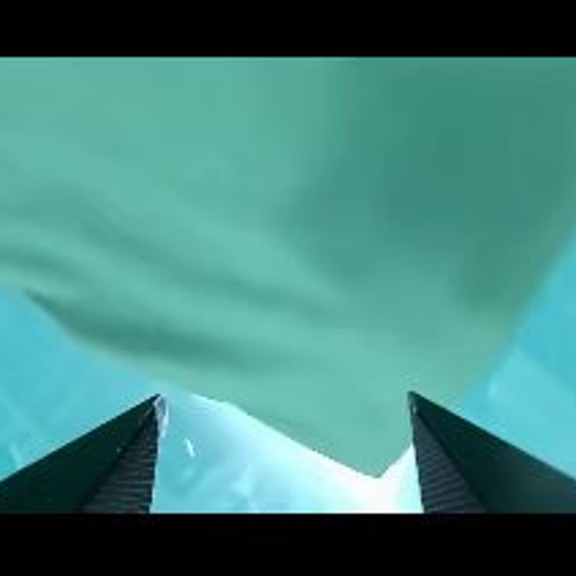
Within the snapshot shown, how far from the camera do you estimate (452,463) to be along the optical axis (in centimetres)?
13.3

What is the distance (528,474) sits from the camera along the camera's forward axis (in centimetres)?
11.7

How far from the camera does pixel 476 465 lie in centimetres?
12.3

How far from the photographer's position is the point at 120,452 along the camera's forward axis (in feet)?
0.43

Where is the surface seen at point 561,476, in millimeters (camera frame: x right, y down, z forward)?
(50, 35, 117)

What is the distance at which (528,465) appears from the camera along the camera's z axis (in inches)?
4.74

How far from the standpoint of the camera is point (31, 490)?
0.11 metres

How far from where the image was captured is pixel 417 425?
0.15 m

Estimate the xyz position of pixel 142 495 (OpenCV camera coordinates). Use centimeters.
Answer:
(-3.6, 5.1, 14.9)

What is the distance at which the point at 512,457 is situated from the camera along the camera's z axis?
124 millimetres

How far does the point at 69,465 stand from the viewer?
11.9 centimetres

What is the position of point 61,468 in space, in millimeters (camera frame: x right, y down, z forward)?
(-44, 35, 118)

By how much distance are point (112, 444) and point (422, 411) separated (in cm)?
7.4

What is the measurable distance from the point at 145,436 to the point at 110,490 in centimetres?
2.2
